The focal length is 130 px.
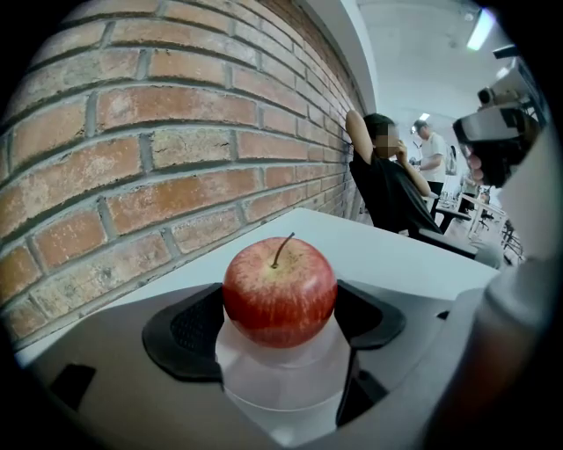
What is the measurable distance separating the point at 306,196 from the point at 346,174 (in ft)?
1.746

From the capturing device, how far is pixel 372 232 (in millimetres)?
244

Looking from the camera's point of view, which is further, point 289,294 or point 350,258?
point 350,258

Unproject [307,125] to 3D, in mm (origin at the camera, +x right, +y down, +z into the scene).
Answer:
(74, -267, 312)

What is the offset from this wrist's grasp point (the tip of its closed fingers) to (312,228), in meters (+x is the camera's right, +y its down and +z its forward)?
(0.058, -0.040, 0.156)

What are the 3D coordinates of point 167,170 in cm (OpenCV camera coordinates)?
(-13.2, -6.1, 12.2)

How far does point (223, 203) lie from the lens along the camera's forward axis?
0.197 metres

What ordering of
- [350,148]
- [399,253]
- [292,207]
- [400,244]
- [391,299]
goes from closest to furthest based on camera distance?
[391,299] < [399,253] < [400,244] < [292,207] < [350,148]

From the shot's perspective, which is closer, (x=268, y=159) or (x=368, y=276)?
(x=368, y=276)

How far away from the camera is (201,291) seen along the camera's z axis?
0.252 feet

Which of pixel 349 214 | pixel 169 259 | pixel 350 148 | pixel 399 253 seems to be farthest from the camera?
pixel 349 214

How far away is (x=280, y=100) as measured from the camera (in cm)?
21.7

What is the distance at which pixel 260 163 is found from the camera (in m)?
0.233

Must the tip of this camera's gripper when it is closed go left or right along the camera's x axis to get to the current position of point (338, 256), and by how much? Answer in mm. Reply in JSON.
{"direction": "right", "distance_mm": 81}

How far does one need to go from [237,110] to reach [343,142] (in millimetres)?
632

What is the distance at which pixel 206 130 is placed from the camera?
142mm

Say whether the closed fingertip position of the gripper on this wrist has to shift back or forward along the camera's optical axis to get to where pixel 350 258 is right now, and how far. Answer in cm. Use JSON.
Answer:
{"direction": "forward", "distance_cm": 7.4}

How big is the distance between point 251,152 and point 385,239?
0.300 metres

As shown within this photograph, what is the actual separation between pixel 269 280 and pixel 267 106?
0.927 ft

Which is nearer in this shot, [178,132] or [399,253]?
[178,132]

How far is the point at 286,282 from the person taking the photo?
0.247 feet

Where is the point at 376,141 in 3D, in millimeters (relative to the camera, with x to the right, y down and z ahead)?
(497, -419, 529)

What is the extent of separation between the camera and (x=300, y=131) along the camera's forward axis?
0.297 metres

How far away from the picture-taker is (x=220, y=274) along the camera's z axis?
156 mm

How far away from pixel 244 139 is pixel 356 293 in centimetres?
24.1

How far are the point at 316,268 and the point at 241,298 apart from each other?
0.053 metres

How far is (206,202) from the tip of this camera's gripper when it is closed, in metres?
0.154
